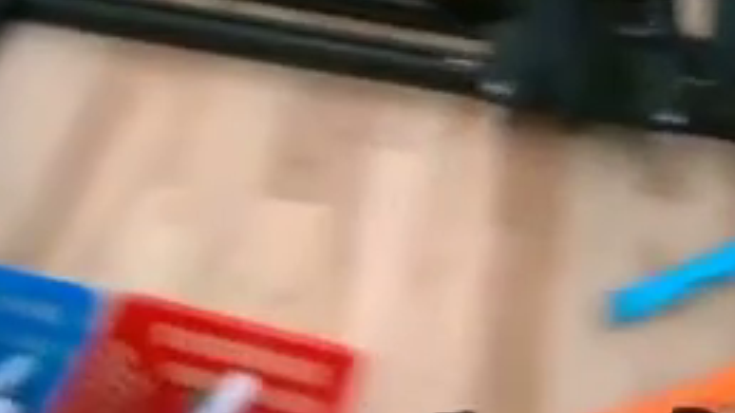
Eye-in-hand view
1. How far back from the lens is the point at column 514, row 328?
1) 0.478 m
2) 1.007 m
1)
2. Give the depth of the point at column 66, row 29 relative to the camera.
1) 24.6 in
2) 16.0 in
1)
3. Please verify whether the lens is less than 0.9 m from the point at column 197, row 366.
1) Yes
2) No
1)
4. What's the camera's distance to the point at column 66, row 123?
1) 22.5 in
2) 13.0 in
1)
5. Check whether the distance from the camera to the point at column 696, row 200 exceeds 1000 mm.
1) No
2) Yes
1)
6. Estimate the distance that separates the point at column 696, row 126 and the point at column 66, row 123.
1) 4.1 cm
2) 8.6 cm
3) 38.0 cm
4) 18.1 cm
3)
